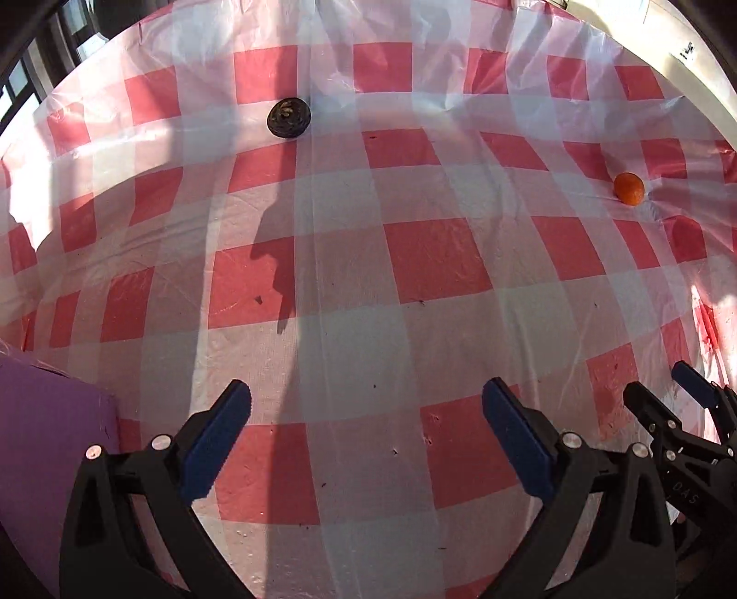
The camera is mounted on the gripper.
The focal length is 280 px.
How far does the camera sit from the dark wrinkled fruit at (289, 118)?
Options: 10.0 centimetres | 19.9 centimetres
19.9 centimetres
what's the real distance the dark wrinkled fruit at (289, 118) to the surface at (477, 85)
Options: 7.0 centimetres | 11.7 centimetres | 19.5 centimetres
19.5 centimetres
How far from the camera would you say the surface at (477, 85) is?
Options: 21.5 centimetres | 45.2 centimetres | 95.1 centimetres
21.5 centimetres
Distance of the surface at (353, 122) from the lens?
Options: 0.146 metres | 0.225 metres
0.225 metres
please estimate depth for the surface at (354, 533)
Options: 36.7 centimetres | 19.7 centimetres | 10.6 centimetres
10.6 centimetres
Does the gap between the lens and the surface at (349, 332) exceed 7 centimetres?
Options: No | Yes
Yes
